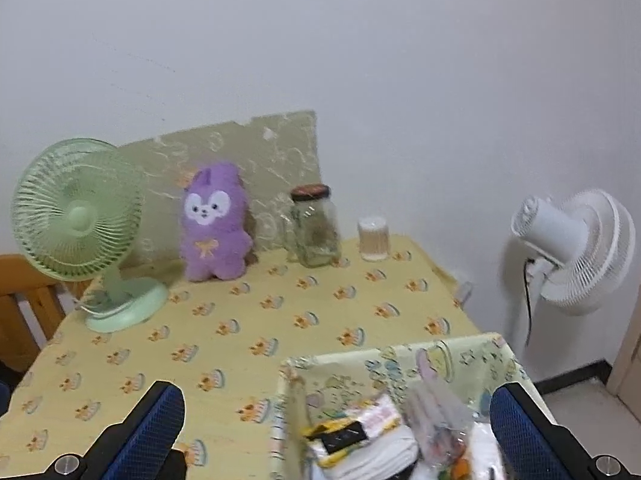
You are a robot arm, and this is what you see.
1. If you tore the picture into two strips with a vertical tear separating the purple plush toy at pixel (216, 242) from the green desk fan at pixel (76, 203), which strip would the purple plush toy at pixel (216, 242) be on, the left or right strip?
Right
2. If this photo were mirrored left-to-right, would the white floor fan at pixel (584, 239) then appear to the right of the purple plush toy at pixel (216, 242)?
No
